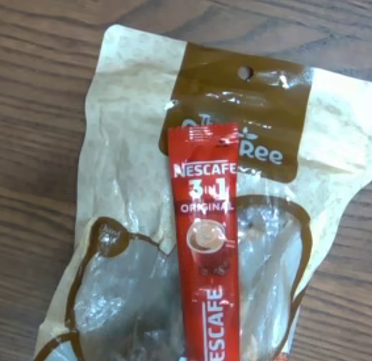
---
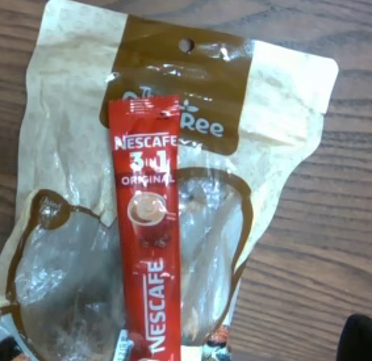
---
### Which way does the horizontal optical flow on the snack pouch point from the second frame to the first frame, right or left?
right

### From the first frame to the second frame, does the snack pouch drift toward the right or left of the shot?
left

